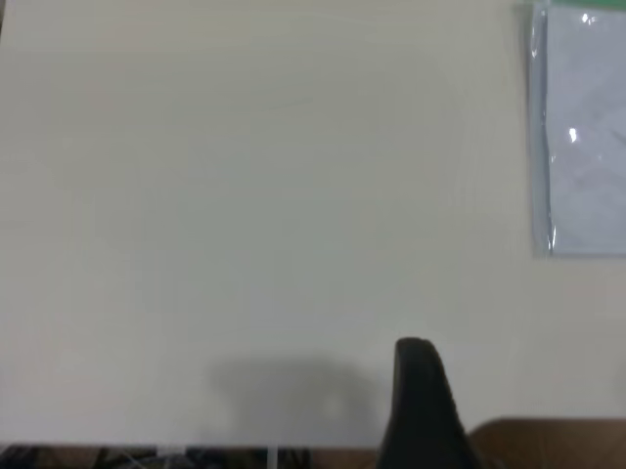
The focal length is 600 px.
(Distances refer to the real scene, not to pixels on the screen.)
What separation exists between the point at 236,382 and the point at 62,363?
0.464 feet

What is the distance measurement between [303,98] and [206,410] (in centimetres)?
28.0

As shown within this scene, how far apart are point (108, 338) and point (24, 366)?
0.069 meters

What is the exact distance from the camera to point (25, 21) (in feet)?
1.816

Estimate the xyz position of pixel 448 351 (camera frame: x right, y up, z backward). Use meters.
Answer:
(0.105, -0.089, -0.488)

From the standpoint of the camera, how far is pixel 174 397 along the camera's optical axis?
48.1cm

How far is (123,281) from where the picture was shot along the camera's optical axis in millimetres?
501

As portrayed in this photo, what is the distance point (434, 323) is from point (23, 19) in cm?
46.0

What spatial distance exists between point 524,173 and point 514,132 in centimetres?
3.8

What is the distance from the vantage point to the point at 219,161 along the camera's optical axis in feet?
1.716

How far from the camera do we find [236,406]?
0.479 metres

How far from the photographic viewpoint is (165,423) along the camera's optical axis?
1.563ft

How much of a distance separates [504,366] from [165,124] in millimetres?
353

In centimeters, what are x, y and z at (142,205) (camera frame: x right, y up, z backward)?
(-15.2, 3.1, -51.5)

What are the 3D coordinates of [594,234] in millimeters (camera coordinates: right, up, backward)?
(230, 6, -507)

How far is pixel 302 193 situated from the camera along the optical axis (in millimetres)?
516

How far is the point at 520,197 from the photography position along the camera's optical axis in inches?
20.25

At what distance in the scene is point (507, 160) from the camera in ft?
1.710
